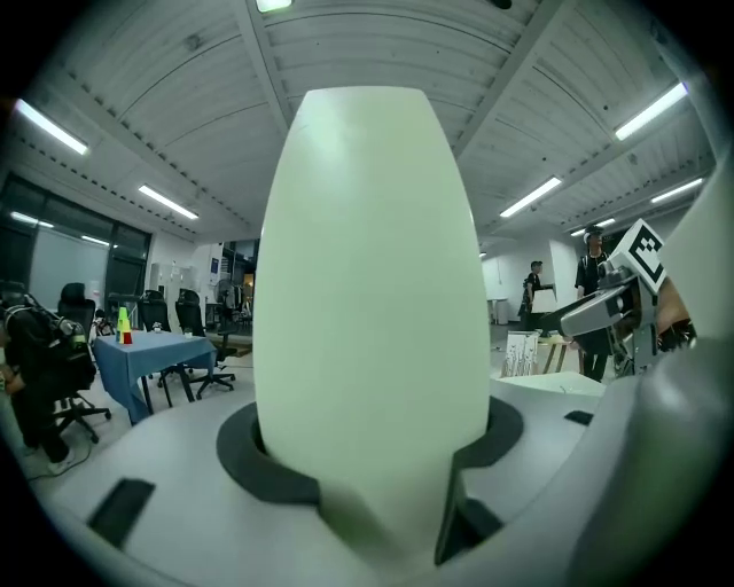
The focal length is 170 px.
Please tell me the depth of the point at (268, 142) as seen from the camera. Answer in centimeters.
That's 150 cm.
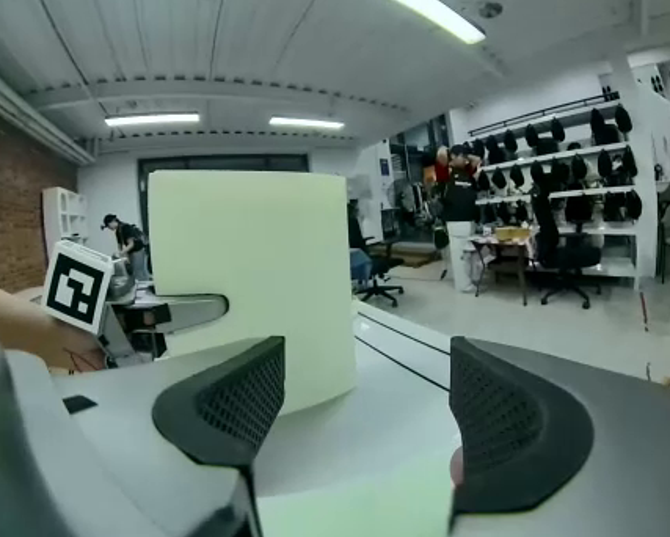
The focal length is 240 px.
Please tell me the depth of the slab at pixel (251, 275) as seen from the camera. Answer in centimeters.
That's 28 cm.
